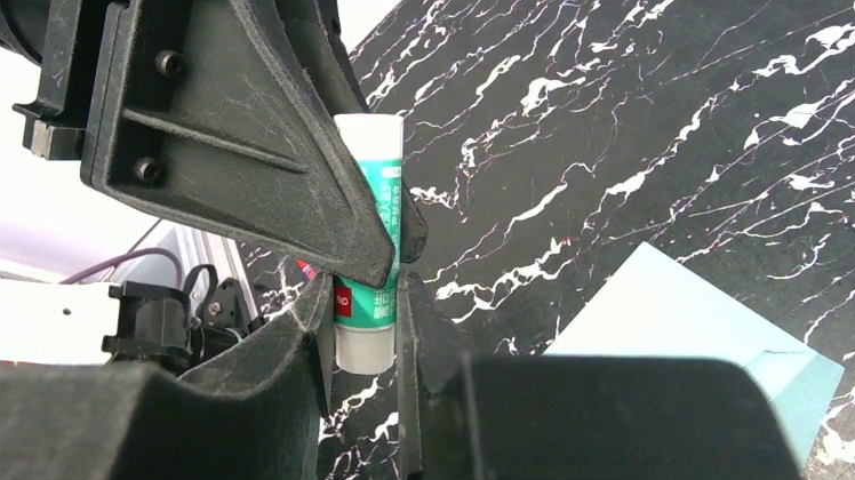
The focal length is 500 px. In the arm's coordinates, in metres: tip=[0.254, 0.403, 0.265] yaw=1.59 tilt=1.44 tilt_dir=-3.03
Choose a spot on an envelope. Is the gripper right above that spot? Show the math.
Envelope: at (660, 314)
Going straight down, the gripper lands at: (366, 282)
Gap right in the image ≈ 0.058 m
Gap up in the image ≈ 0.049 m (as if seen from straight overhead; perspective puts the point's pixel below the landing spot)
Image right, in the arm's axes = (cos(yaw), sin(yaw)) = (cos(1.59), sin(1.59)) = (-0.019, 1.000)
Image up, in the arm's axes = (-sin(yaw), cos(yaw)) = (-1.000, -0.019)
Move = gap right × image right + gap up × image up = 0.058 × (-0.019, 1.000) + 0.049 × (-1.000, -0.019) = (-0.050, 0.057) m
Goal = tip + move = (0.254, 0.403) + (-0.050, 0.057) = (0.204, 0.460) m
Distance to move = √((-0.050)² + 0.057²) = 0.076 m
Lined up (within 0.02 m)? 0.076 ≥ 0.02, so no
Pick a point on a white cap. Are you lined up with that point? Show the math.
White cap: at (362, 344)
Going straight down, the gripper lands at: (366, 282)
Gap right in the image ≈ 0.001 m
Gap up in the image ≈ -0.020 m
Image right, in the arm's axes = (cos(yaw), sin(yaw)) = (cos(1.59), sin(1.59)) = (-0.019, 1.000)
Image up, in the arm's axes = (-sin(yaw), cos(yaw)) = (-1.000, -0.019)
Move = gap right × image right + gap up × image up = 0.001 × (-0.019, 1.000) + (-0.020) × (-1.000, -0.019) = (0.020, 0.001) m
Goal = tip + move = (0.254, 0.403) + (0.020, 0.001) = (0.274, 0.404) m
Distance to move = √(0.020² + 0.001²) = 0.02002 m
Lined up (within 0.02 m)? 0.02002 ≥ 0.02, so no
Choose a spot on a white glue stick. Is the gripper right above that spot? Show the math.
White glue stick: at (369, 132)
Going straight down, the gripper lands at: (366, 282)
Gap right in the image ≈ 0.023 m
Gap up in the image ≈ 0.026 m
Image right, in the arm's axes = (cos(yaw), sin(yaw)) = (cos(1.59), sin(1.59)) = (-0.019, 1.000)
Image up, in the arm's axes = (-sin(yaw), cos(yaw)) = (-1.000, -0.019)
Move = gap right × image right + gap up × image up = 0.023 × (-0.019, 1.000) + 0.026 × (-1.000, -0.019) = (-0.026, 0.023) m
Goal = tip + move = (0.254, 0.403) + (-0.026, 0.023) = (0.228, 0.426) m
Distance to move = √((-0.026)² + 0.023²) = 0.035 m
Lined up (within 0.02 m)? 0.035 ≥ 0.02, so no
